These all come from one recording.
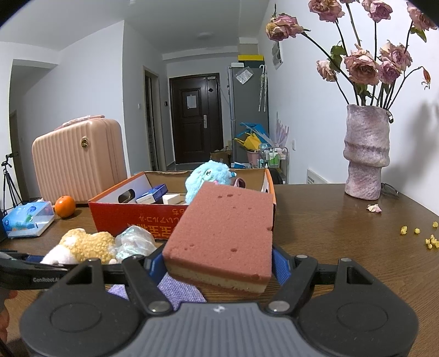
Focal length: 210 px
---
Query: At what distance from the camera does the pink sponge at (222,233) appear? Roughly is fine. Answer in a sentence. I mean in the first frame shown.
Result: It's about 0.13 m away.
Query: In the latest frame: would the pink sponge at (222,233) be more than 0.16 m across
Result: No.
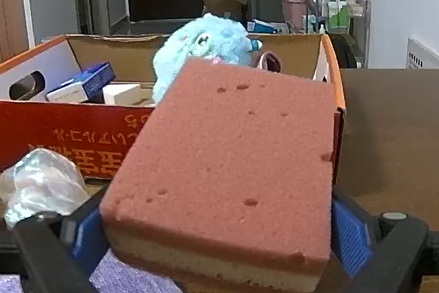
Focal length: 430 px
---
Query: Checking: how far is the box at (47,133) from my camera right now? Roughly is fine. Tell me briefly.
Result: Depth: 0.31 m.
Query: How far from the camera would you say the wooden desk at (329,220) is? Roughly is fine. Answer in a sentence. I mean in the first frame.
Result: Its depth is about 0.36 m.
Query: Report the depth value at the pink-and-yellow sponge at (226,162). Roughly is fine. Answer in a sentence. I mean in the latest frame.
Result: That's 0.13 m.
